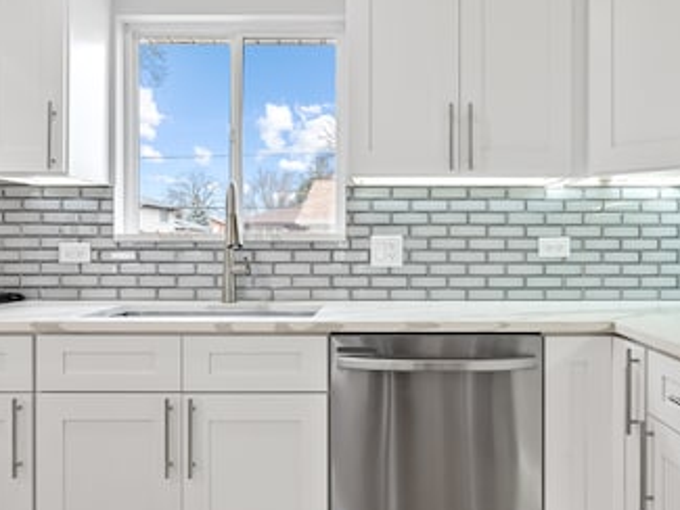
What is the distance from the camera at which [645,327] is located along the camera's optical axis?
2.15 meters

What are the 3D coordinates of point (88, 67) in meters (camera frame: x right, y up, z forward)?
(-0.92, 0.69, 2.95)

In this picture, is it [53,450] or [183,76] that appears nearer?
[53,450]

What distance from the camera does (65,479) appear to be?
8.21 ft

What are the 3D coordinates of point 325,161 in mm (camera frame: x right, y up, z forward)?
(-55, 377, 3184)

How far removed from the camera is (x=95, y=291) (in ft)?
10.3

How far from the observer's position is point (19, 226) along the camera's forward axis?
3162 mm

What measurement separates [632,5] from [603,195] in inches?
30.7

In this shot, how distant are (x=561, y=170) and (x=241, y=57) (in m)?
1.38

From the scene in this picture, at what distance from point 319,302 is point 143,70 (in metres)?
1.19

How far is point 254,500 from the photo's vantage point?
2.47 meters

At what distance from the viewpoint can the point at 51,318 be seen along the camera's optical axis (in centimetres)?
255

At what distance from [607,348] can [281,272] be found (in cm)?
129

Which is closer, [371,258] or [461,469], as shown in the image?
[461,469]

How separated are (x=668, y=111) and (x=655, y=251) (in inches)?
31.0

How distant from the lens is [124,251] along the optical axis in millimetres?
3138

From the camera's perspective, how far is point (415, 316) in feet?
8.16

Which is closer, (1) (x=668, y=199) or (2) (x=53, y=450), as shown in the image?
(2) (x=53, y=450)

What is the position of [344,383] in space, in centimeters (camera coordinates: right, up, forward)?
(2, -40, 245)

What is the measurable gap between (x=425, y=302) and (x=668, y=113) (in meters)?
1.13

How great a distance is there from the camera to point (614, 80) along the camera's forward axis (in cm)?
253
